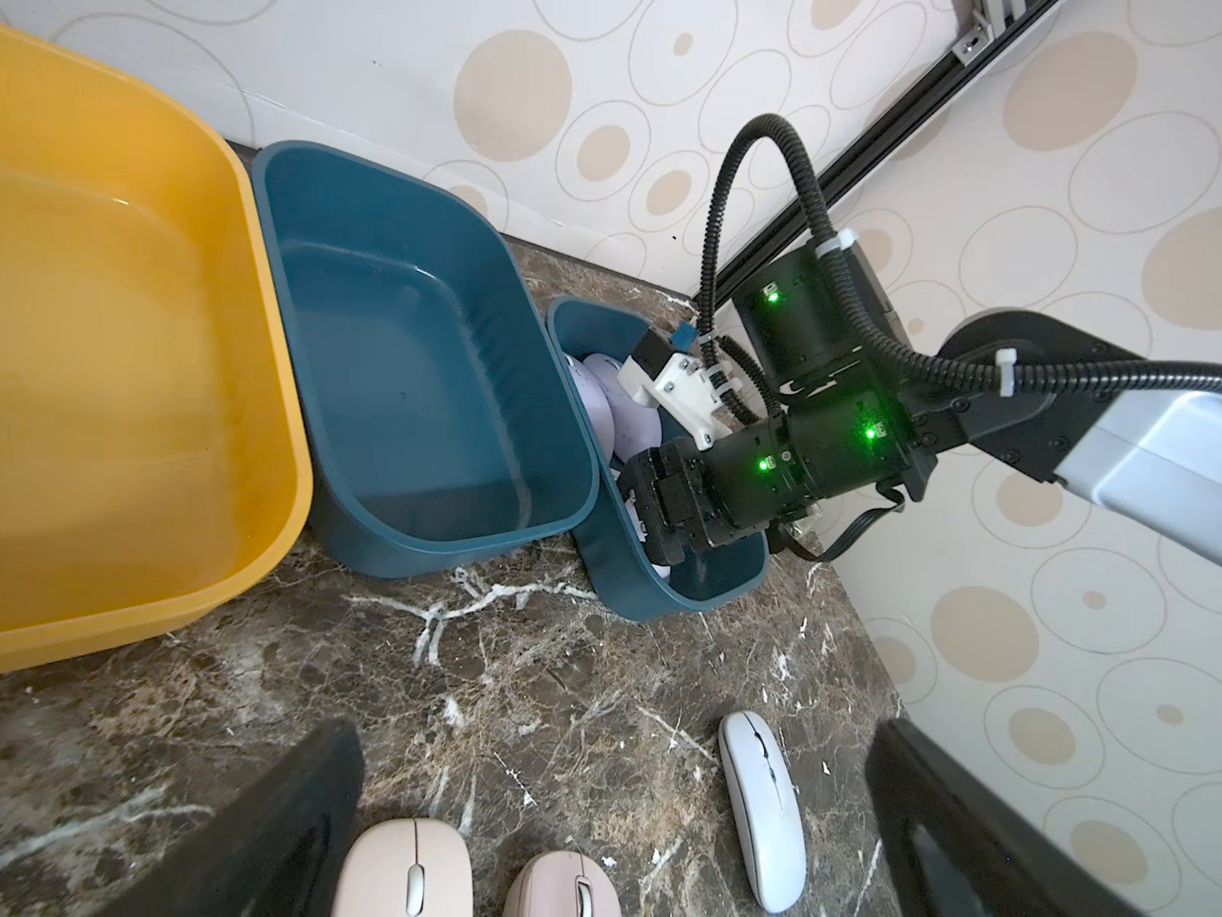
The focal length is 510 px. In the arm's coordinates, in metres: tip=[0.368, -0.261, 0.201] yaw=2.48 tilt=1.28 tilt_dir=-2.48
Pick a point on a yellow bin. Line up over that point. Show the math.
Yellow bin: at (100, 469)
Where the gripper would land: (309, 853)
Error right in the picture ≈ -0.128 m
Error up in the picture ≈ 0.114 m
Picture right, in the arm's axes = (cos(yaw), sin(yaw)) = (cos(2.48), sin(2.48)) = (-0.789, 0.614)
Picture up, in the arm's axes = (-sin(yaw), cos(yaw)) = (-0.614, -0.789)
Move = error right * picture right + error up * picture up = -0.128 * (-0.789, 0.614) + 0.114 * (-0.614, -0.789) = (0.031, -0.169) m
New position = tip + move = (0.368, -0.261) + (0.031, -0.169) = (0.399, -0.430) m
Length of the move = sqrt(0.031^2 + (-0.169)^2) = 0.172 m
Lined up before the move (within 0.02 m)? 0.172 >= 0.02, so no
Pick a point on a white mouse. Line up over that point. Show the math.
White mouse: at (762, 794)
Where the gripper would land: (309, 853)
Error right in the picture ≈ 0.267 m
Error up in the picture ≈ 0.046 m
Picture right, in the arm's axes = (cos(yaw), sin(yaw)) = (cos(2.48), sin(2.48)) = (-0.789, 0.614)
Picture up, in the arm's axes = (-sin(yaw), cos(yaw)) = (-0.614, -0.789)
Move = error right * picture right + error up * picture up = 0.267 * (-0.789, 0.614) + 0.046 * (-0.614, -0.789) = (-0.239, 0.128) m
New position = tip + move = (0.368, -0.261) + (-0.239, 0.128) = (0.129, -0.133) m
Length of the move = sqrt((-0.239)^2 + 0.128^2) = 0.271 m
Lined up before the move (within 0.02 m)? 0.271 >= 0.02, so no
